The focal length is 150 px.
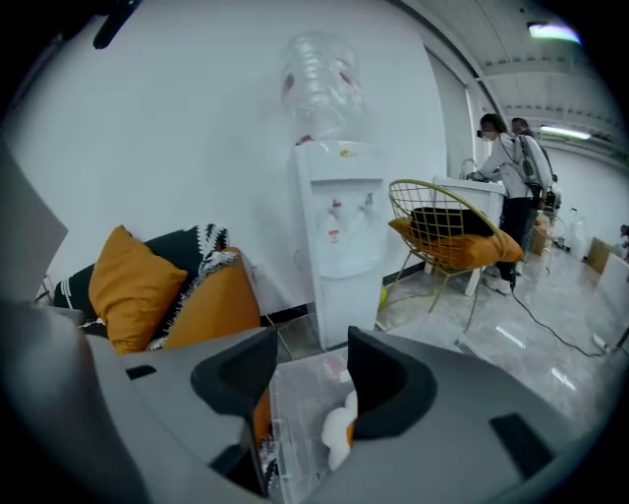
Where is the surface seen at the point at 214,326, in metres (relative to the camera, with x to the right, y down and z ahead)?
(-0.179, 0.126, 0.222)

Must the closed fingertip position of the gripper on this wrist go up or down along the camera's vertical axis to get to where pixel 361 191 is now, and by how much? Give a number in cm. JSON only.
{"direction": "up", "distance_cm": 24.3}

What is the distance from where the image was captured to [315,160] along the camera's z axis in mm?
339

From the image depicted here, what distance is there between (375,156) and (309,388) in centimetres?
67.9

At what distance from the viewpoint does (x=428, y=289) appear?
0.920 m

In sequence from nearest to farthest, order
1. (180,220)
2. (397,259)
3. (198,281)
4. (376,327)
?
(198,281)
(180,220)
(376,327)
(397,259)

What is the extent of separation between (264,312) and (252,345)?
31.29 inches

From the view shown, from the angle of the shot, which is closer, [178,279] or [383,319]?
[178,279]

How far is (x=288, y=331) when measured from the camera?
2.592 ft

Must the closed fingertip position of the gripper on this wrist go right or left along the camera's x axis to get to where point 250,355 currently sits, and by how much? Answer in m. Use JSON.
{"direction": "left", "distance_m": 0.025}

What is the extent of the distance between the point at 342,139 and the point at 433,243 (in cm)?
44.8

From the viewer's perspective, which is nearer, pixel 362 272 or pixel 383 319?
pixel 362 272

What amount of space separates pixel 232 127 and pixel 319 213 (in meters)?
0.508

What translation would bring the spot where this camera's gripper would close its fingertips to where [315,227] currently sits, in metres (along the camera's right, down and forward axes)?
(0.012, -0.136, 0.315)

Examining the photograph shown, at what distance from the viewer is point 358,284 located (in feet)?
1.743

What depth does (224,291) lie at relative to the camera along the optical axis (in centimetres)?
32.3

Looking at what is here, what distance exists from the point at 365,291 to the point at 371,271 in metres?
0.094

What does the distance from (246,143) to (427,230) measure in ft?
2.406

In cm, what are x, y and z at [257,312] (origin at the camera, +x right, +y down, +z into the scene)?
(-28.0, 28.0, 68.8)

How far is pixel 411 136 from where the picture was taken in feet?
2.178

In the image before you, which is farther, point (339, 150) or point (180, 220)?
point (180, 220)

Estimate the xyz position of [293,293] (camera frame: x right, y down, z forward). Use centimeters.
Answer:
(-11.3, 20.4, 79.0)

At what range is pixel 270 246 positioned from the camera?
657 mm

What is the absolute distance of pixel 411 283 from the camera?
1.025m

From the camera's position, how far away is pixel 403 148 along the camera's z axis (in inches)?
26.73

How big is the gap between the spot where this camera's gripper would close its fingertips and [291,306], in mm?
759

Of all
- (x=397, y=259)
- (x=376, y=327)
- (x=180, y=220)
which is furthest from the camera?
(x=397, y=259)
